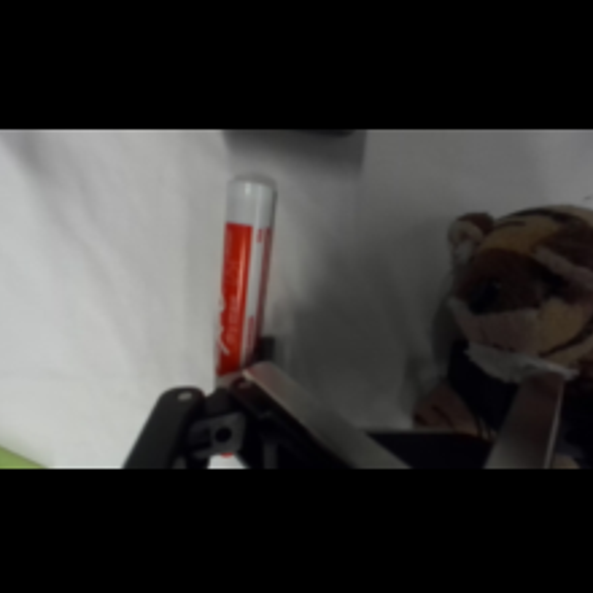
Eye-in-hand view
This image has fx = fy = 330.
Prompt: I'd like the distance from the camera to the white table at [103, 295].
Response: 5.6 inches

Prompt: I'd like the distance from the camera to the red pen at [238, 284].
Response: 4.9 inches

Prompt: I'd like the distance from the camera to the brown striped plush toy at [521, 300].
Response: 4.0 inches

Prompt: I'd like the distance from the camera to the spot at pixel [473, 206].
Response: 5.3 inches

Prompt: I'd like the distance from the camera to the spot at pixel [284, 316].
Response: 5.6 inches

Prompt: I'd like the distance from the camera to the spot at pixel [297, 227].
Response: 5.3 inches

